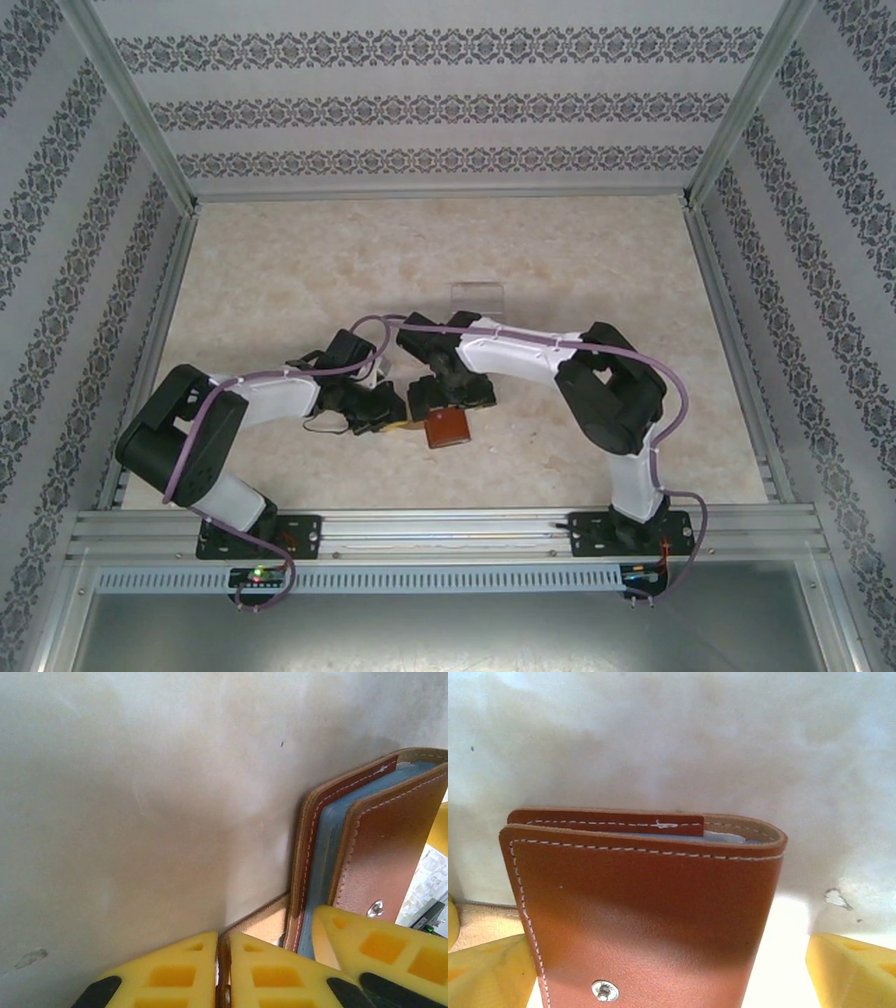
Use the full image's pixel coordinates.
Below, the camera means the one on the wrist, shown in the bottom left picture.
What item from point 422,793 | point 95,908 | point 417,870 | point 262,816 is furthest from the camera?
point 417,870

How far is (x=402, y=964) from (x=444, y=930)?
0.679 meters

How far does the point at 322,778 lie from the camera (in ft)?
0.306

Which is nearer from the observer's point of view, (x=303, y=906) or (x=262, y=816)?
(x=262, y=816)

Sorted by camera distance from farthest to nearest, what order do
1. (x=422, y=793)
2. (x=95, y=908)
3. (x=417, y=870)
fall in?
(x=417, y=870), (x=422, y=793), (x=95, y=908)

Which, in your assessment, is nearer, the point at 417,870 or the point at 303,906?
the point at 303,906

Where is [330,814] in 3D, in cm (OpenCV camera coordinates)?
(3.2, -0.8, 8.9)

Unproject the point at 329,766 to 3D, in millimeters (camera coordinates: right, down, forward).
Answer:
(33, -23, 93)

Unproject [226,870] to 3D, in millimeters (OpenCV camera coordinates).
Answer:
(1, 8, 82)

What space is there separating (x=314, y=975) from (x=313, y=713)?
65mm

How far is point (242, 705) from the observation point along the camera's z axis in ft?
0.202

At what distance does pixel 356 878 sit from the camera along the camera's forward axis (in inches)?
3.99

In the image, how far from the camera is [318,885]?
10.0 cm

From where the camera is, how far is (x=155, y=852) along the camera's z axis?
0.208ft

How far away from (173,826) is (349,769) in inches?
2.76

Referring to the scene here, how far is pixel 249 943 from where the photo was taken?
0.081 metres

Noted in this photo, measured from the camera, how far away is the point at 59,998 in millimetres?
64

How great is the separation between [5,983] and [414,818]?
0.130 meters

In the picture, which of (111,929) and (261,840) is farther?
(261,840)

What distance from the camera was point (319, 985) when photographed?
2.41 inches

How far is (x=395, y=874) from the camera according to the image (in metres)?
0.123

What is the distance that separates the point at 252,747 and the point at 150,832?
1.20 inches
